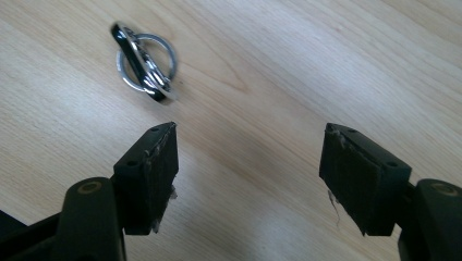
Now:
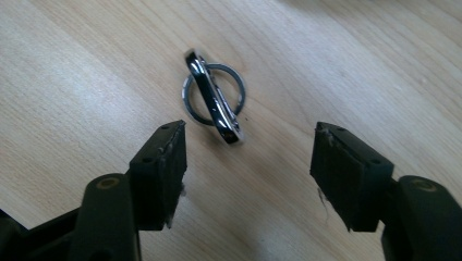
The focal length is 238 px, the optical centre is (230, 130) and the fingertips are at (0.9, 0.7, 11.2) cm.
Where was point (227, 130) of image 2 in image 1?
[155, 91]
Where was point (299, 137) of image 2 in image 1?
[232, 93]
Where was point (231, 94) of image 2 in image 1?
[163, 61]
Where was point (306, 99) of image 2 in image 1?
[234, 57]
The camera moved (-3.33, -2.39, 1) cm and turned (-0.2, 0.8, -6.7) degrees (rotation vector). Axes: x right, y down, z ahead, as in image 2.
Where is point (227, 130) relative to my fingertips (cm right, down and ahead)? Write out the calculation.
Same point in image 1: (155, 91)
Lens distortion: small
Without the rotation = (155, 91) rotated by (0.2, -0.8, 6.7) degrees = (156, 81)
Shift in x = 156 − 227 = -71 px
Pixels from centre = 156 − 230 = -74 px
Depth = (focal length × move right − pixels from centre × move ahead) / shift = (238 × (-3.33) − (-74) × 1) / (-71) = (-792.54 − (-74)) / (-71) = -718.54 / (-71) = 10.1 cm
Right of the camera = (x − centre x) × depth / focal length = (227 − 230) × 10.1 / 238 = -0.1 cm
Down from the camera = (y − centre y) × depth / focal length = (130 − 130) × 10.1 / 238 = 0.0 cm
From the fingertips = (right, down, depth) − fingertips = (-0.1, 0.0, 10.1) − (0.9, 0.7, 11.2) = (-1.0, -0.7, -1.1) cm
Between the fingers? yes
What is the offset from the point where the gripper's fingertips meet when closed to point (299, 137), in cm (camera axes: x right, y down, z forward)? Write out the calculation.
Same point in image 1: (232, 93)
Lens distortion: small
Without the rotation = (232, 93) rotated by (0.2, -0.8, 6.7) degrees = (233, 92)
Shift in x = 233 − 299 = -66 px
Pixels from centre = 233 − 230 = 3 px
Depth = (focal length × move right − pixels from centre × move ahead) / shift = (238 × (-3.33) − 3 × 1) / (-66) = (-792.54 − 3) / (-66) = -795.54 / (-66) = 12.1 cm
Right of the camera = (x − centre x) × depth / focal length = (299 − 230) × 12.1 / 238 = 3.5 cm
Down from the camera = (y − centre y) × depth / focal length = (137 − 130) × 12.1 / 238 = 0.4 cm
From the fingertips = (right, down, depth) − fingertips = (3.5, 0.4, 12.1) − (0.9, 0.7, 11.2) = (2.6, -0.3, 0.9) cm
Between the fingers? maybe
